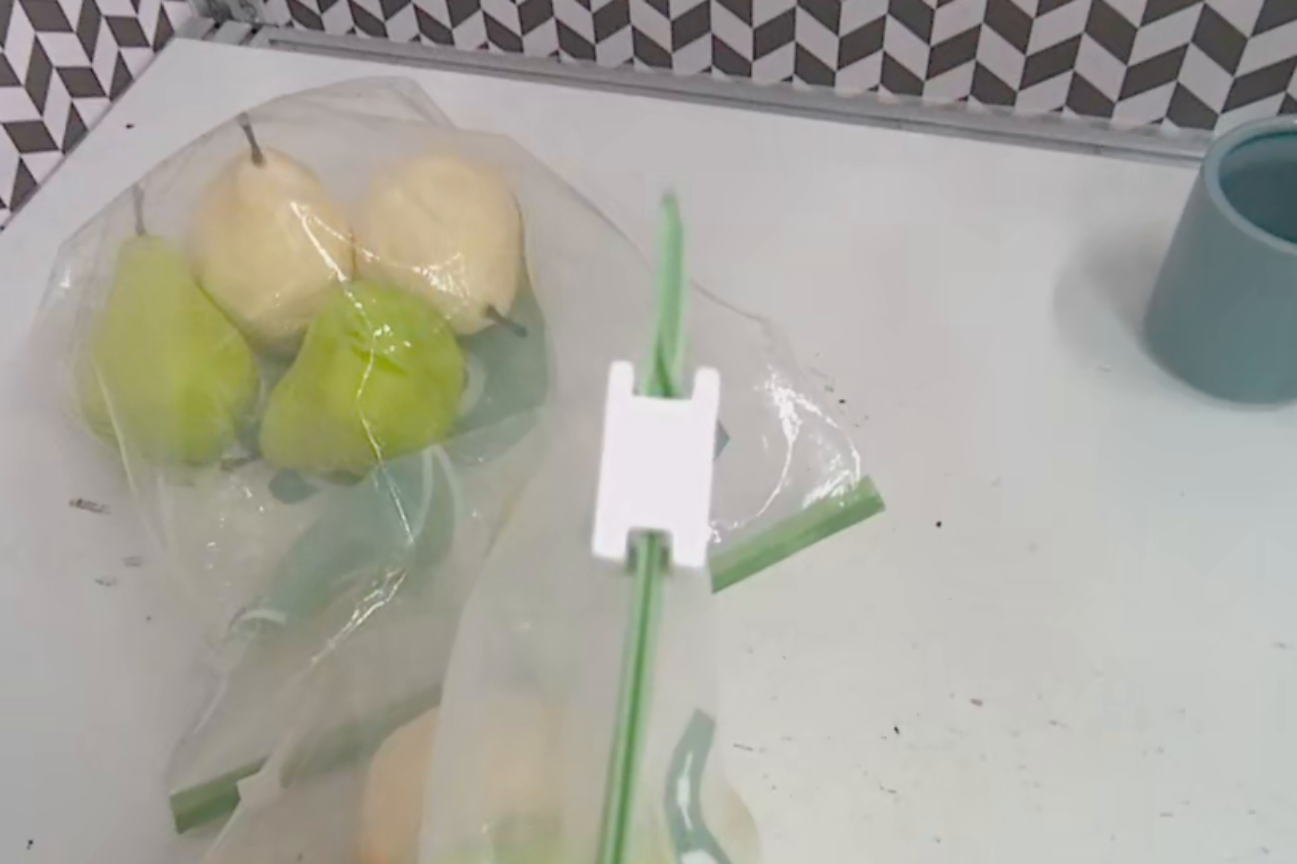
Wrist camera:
Q: In the camera image, which way should you not move to go from the green pear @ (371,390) toward the blue-grey cup, right or left? Answer in JSON.
A: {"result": "left"}
Q: Suppose the blue-grey cup stays put and the green pear is blown away from it. Would the green pear drift to the right in the photo? Answer in JSON.
A: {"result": "no"}
